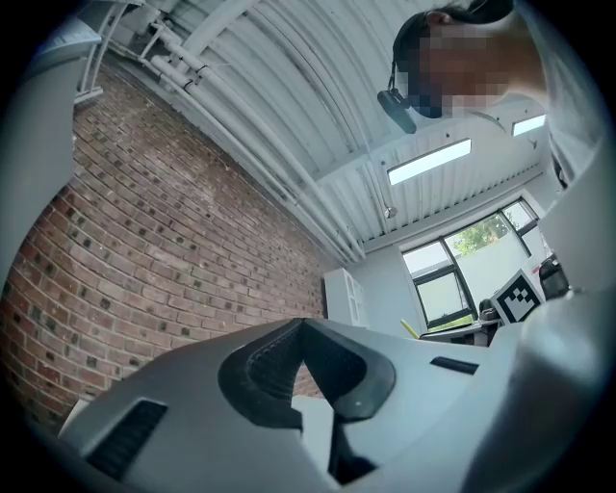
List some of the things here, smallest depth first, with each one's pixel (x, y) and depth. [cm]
1. white cabinet: [345, 296]; 149.5 cm
2. white ceiling pipe: [368, 180]; 180.1 cm

